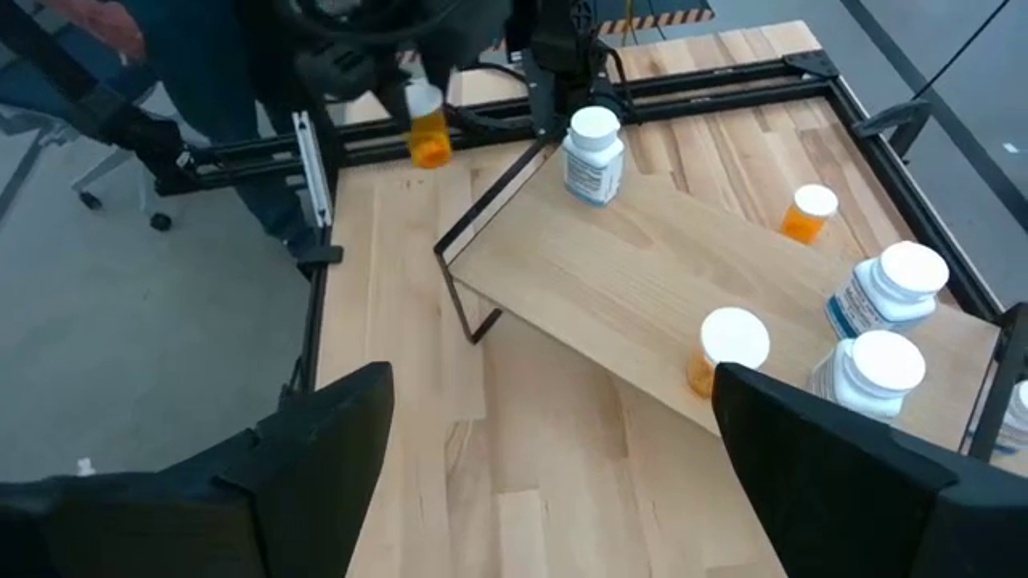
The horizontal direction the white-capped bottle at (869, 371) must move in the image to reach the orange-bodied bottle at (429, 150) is left.
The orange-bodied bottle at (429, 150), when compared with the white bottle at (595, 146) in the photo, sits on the left.
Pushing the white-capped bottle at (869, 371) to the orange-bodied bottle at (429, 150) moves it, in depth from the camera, farther
